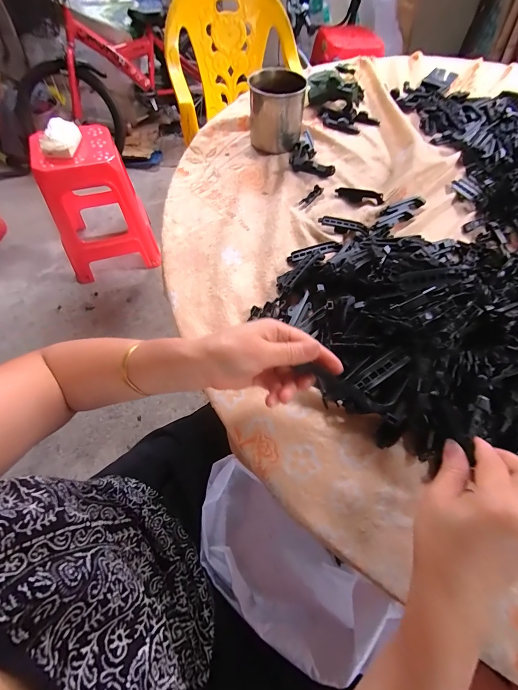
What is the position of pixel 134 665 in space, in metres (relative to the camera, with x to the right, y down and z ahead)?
(-0.094, 0.242, 0.230)

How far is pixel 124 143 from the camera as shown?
68.97 inches

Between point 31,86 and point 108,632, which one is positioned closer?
point 108,632

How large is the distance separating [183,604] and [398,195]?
2.053 feet

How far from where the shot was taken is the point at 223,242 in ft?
1.406

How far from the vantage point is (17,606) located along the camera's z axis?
185 mm

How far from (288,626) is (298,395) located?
0.339 metres

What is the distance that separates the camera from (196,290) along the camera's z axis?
391 mm

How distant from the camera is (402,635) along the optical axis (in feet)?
0.718

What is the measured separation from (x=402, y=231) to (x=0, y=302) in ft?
5.008

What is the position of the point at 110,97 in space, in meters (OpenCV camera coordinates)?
(-0.766, -1.277, 1.570)

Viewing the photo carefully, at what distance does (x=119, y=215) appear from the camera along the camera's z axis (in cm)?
166.1

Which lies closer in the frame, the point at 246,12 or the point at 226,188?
the point at 226,188

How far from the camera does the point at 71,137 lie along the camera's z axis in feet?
3.458

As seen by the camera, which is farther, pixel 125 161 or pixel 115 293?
pixel 125 161

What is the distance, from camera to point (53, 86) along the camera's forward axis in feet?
5.010

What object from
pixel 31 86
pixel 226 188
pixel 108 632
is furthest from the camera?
pixel 31 86

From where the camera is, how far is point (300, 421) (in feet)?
1.036

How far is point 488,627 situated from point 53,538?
339 millimetres

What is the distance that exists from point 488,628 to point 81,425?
3.663 feet

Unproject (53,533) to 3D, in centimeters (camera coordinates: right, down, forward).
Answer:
(-15.5, 14.2, 22.8)

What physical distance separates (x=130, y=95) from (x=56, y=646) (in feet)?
7.545

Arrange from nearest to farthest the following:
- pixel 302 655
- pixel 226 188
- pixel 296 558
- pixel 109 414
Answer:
pixel 302 655
pixel 226 188
pixel 296 558
pixel 109 414
